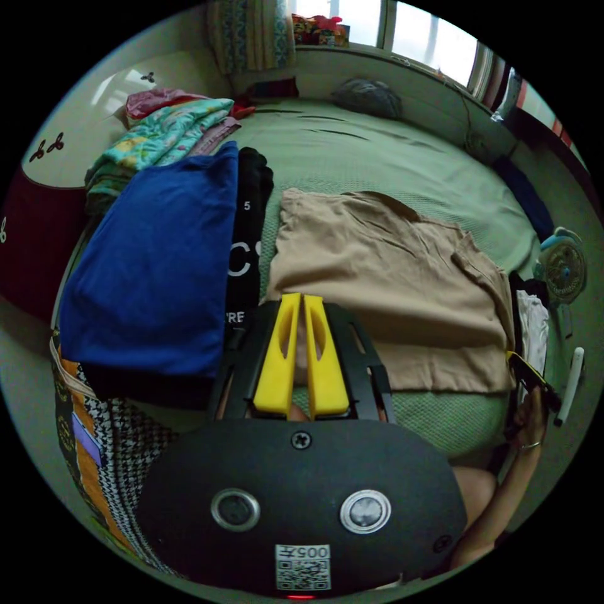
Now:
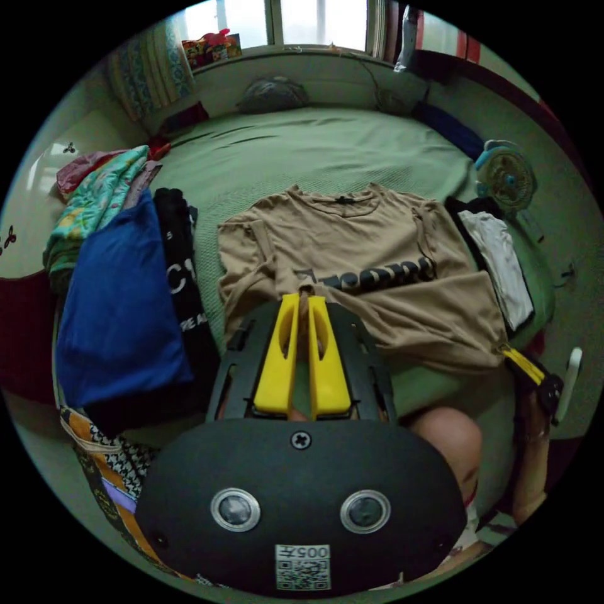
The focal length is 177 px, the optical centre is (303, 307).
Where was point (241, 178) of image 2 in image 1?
[327, 170]
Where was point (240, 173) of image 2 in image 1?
[326, 165]
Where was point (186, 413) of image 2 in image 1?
[200, 407]
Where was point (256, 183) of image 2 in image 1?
[343, 182]
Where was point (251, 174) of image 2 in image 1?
[339, 170]
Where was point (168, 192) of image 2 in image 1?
[257, 155]
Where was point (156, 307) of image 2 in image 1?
[206, 286]
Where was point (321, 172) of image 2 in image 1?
[410, 197]
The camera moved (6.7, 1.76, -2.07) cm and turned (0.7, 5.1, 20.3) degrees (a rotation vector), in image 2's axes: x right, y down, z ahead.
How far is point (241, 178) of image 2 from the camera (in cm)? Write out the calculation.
Match in image 1: (327, 170)
Lens distortion: too large to triangulate
Estimated depth ≈ 34.1 cm
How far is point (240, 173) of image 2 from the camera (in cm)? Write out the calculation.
Match in image 1: (326, 165)
Lens distortion: too large to triangulate
Estimated depth ≈ 34.9 cm
